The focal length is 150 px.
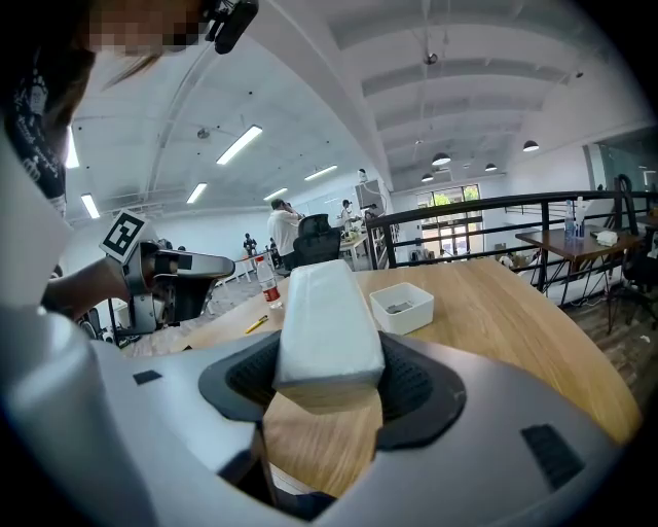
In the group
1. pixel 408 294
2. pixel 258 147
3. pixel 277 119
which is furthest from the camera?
pixel 258 147

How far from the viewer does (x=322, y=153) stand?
4159 millimetres

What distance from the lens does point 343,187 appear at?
519.6 centimetres

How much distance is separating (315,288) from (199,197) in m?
6.21

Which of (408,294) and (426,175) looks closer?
(408,294)

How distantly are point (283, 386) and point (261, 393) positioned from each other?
0.01 metres

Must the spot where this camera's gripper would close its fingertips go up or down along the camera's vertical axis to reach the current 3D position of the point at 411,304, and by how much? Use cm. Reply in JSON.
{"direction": "down", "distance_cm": 7.5}

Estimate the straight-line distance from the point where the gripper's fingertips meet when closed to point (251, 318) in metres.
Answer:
0.58

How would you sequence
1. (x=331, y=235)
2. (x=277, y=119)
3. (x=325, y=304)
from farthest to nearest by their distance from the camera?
(x=277, y=119) → (x=331, y=235) → (x=325, y=304)

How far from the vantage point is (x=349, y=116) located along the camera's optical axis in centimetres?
133.5

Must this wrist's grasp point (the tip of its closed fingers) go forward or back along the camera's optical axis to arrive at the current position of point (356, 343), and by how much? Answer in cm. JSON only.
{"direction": "back", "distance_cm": 3.6}

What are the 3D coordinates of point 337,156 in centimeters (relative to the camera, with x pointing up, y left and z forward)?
(325.2, -26.5, 440.1)

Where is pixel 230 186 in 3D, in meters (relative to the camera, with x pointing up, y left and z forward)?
(2.495, 3.374, 4.522)

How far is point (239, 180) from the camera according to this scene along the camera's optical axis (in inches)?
172.56

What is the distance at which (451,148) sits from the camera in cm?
350.3

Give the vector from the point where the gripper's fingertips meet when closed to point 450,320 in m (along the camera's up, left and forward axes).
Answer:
(-0.094, -0.300, 0.199)

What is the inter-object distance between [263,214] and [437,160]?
619.6cm

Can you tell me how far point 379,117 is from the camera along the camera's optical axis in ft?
8.93

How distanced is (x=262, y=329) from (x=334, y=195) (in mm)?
5522

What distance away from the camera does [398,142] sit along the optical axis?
11.827 feet

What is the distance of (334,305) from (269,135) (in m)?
4.39

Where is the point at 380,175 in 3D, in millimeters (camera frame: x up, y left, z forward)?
(2284, -1398, 3807)

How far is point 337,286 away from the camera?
0.10m

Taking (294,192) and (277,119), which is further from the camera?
(294,192)

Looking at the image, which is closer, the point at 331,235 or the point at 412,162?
the point at 331,235

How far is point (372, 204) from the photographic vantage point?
5.03 metres
